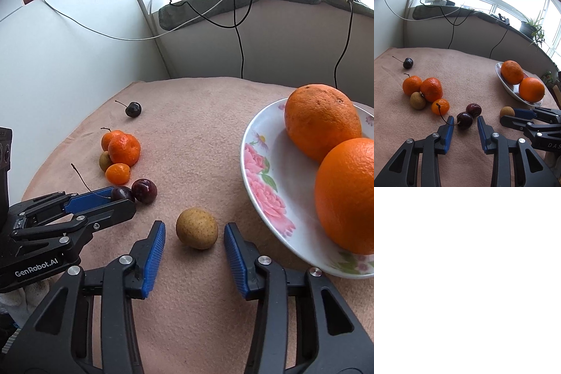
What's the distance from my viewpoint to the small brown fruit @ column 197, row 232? 0.11 m
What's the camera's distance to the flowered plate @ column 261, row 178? 0.11 m
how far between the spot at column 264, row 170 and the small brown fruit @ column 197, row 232 0.07 m
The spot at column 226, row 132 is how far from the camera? 0.19 m
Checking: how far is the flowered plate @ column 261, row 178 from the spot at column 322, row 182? 0.04 m
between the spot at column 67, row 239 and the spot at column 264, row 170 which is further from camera the spot at column 264, row 170
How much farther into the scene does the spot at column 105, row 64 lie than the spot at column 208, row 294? 0.23 m
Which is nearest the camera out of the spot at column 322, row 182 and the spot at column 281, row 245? the spot at column 322, row 182
